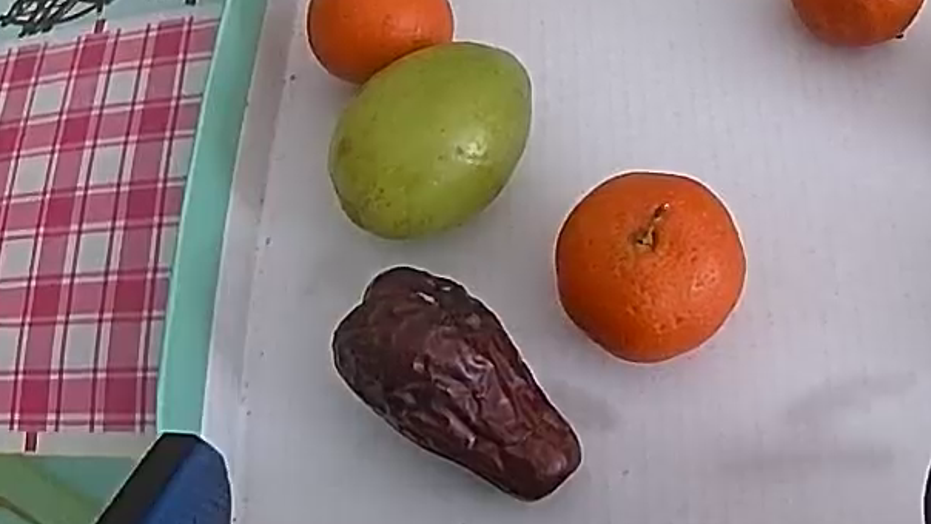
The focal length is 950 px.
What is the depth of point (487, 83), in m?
0.203
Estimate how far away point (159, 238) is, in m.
0.225
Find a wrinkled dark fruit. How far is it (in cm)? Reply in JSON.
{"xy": [457, 381], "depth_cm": 17.5}
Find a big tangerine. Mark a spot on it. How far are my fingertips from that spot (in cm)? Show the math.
Where the fingertips would meet: at (578, 447), depth ≈ 12.9 cm
Big tangerine: at (649, 265), depth ≈ 18.0 cm
Ahead = object depth - fingertip depth = 18.0 - 12.9 = 5.1 cm
Right of the fingertips ≈ 1.4 cm
Down from the fingertips ≈ -2.1 cm
Straight-line distance = √(ahead² + right² + down²) = √(5.1² + 1.4² + (-2.1)²) = 5.7 cm
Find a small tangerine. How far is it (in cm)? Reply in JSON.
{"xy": [379, 19], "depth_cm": 21.5}
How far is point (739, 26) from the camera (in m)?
0.244
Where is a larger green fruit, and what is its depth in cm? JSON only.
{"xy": [430, 139], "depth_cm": 19.6}
